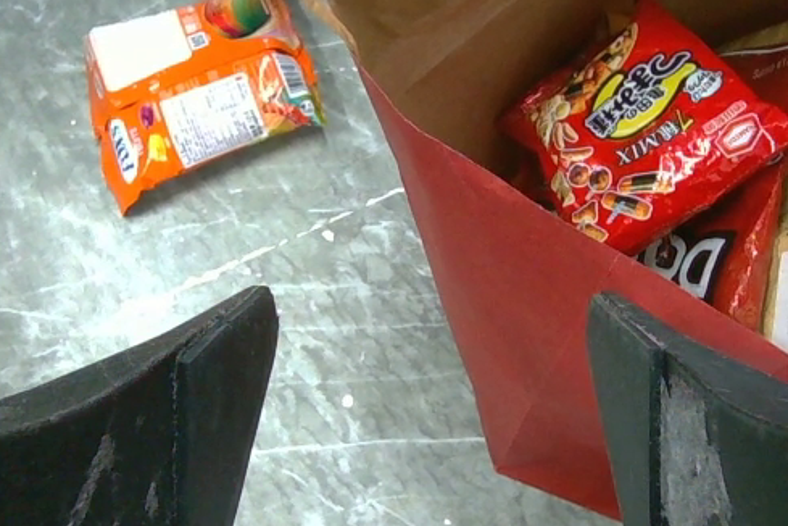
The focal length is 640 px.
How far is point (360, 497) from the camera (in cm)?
39.9
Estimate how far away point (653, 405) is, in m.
0.10
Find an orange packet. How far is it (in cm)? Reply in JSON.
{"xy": [211, 76], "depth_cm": 43.2}
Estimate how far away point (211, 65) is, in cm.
43.4
